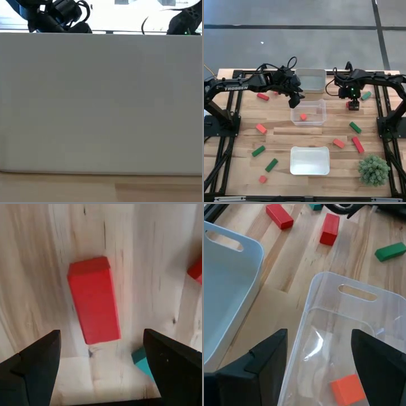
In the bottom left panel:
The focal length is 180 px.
TCP lateral offset to the red block at pixel (x=93, y=300) = 0.2 inches left.
Wrist-cam up/down from the gripper's centerline toward the red block at pixel (x=93, y=300) = Up.
the red block at pixel (x=93, y=300) offset from the gripper tips along pointing direction = 1.1 inches.
